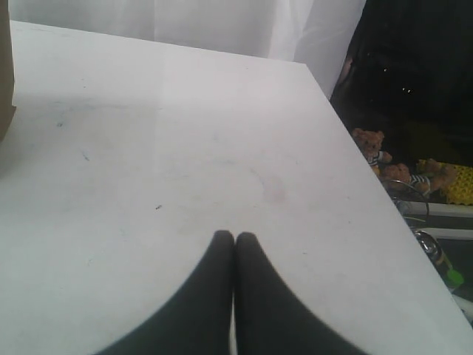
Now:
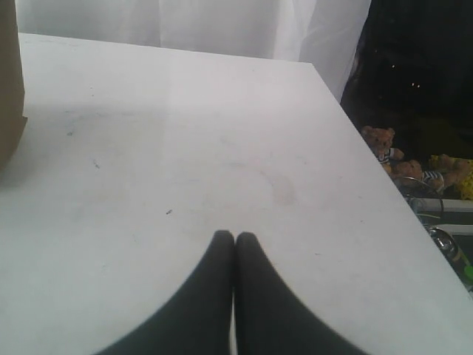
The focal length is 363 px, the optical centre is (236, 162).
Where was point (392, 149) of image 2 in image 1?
[381, 152]
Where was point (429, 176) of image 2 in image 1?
[416, 180]
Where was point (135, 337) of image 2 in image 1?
on the gripper
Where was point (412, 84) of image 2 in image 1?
[403, 89]
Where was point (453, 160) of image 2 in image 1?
[440, 164]
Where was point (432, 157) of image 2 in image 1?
[420, 161]
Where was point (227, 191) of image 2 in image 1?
[218, 189]
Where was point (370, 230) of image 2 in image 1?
[358, 231]
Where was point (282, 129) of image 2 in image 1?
[275, 129]
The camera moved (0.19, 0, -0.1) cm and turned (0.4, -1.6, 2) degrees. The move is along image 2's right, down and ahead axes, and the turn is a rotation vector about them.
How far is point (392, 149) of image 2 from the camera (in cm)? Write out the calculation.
Same point in image 1: (381, 152)
Lens distortion: small
Without the rotation = (381, 152) rotated by (-0.4, 1.6, -2) degrees = (392, 149)
Shift in x = 392 - 392 = 0 px, too small to triangulate
Estimated depth: about 161.1 cm
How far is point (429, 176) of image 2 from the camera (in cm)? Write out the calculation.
Same point in image 1: (416, 180)
Lens distortion: small
Without the rotation = (416, 180) rotated by (-0.4, 1.6, -2) degrees = (429, 176)
Shift in x = 429 - 429 = 0 px, too small to triangulate
Estimated depth: about 154.0 cm
